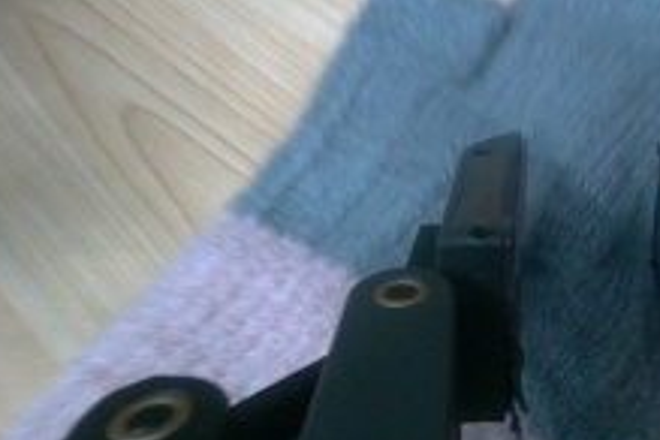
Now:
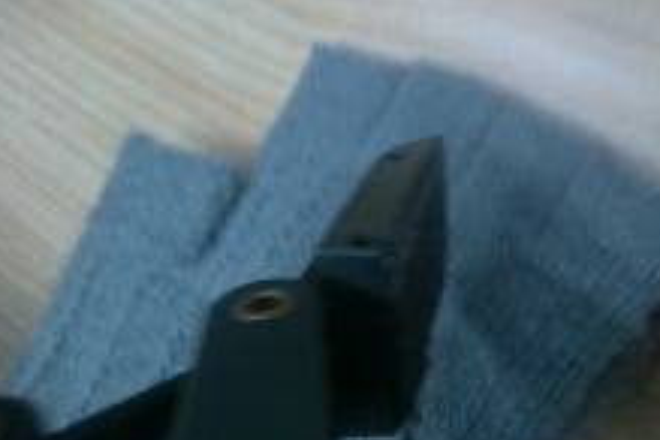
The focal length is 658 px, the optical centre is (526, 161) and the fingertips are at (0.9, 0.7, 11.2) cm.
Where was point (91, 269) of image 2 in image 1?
[358, 75]
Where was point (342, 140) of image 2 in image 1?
out of view
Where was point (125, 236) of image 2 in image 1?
[393, 50]
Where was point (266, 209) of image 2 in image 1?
[539, 47]
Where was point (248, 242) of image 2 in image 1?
[526, 72]
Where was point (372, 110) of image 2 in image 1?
out of view
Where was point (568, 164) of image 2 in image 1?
out of view
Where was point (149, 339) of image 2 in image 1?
[428, 145]
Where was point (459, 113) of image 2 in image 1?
out of view
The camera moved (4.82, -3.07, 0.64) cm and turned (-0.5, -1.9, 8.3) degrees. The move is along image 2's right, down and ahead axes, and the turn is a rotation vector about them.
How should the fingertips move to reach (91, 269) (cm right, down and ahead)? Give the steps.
Match in image 1: (358, 75)
Lens distortion: small
Corrected for the turn = (358, 75) rotated by (0.5, 1.9, -8.3) degrees = (370, 93)
Shift in x = 370 − 91 = 279 px
Pixels from centre = 370 − 526 = -156 px
Depth = (focal length × move right − pixels from centre × move ahead) / shift = (658 × 4.82 − (-156) × 0.64) / 279 = (3171.56 − (-99.84)) / 279 = 3271.4 / 279 = 11.7 cm
Right of the camera = (x − centre x) × depth / focal length = (91 − 526) × 11.7 / 658 = -7.7 cm
Down from the camera = (y − centre y) × depth / focal length = (269 − 161) × 11.7 / 658 = 1.9 cm
From the fingertips = (right, down, depth) − fingertips = (-7.7, 1.9, 11.7) − (0.9, 0.7, 11.2) = (-8.6, 1.2, 0.5) cm
Is that point where the fingertips would close? no
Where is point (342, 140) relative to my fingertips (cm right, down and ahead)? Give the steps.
Match in image 1: out of view, so can't triangulate
Depth by eye ≈ 12.9 cm
Right of the camera = (x − centre x) × depth / focal length = (342 − 526) × 12.9 / 658 = -3.6 cm
Down from the camera = (y − centre y) × depth / focal length = (140 − 161) × 12.9 / 658 = -0.4 cm
From the fingertips = (right, down, depth) − fingertips = (-3.6, -0.4, 12.9) − (0.9, 0.7, 11.2) = (-4.5, -1.1, 1.7) cm
Is that point where the fingertips would close? no
